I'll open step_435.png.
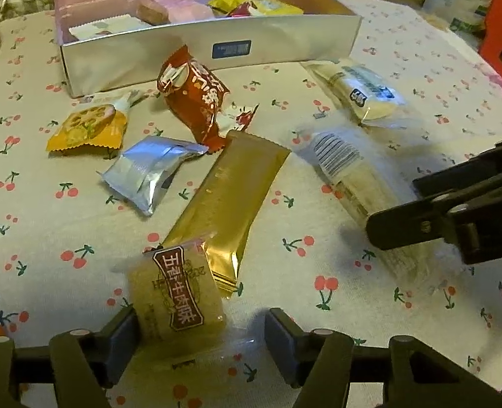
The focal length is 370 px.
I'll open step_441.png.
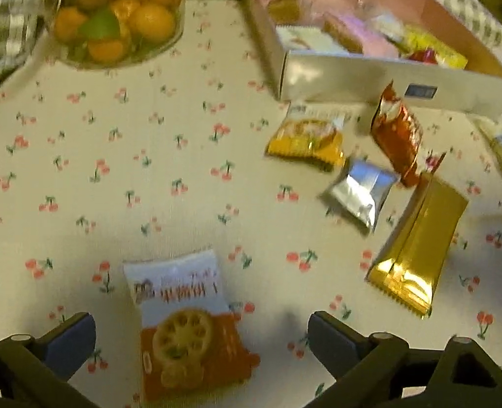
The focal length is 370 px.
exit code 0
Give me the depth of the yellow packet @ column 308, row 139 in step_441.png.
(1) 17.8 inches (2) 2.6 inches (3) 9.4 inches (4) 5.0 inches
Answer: (3) 9.4 inches
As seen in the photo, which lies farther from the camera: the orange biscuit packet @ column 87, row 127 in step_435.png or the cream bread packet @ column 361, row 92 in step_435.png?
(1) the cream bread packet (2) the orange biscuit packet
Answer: (1) the cream bread packet
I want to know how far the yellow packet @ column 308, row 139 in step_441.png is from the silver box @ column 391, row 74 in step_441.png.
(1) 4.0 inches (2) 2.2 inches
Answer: (1) 4.0 inches
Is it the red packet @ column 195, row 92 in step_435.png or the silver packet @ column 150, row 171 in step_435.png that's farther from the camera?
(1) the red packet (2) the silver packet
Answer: (1) the red packet
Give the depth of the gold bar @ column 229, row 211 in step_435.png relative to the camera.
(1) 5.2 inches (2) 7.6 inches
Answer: (2) 7.6 inches
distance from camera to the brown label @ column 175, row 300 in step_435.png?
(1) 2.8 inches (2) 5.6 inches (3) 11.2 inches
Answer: (2) 5.6 inches
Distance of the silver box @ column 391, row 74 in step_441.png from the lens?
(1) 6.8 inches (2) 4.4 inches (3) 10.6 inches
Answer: (3) 10.6 inches
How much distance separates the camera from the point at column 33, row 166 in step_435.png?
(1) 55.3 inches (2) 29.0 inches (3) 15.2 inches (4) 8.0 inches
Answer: (4) 8.0 inches
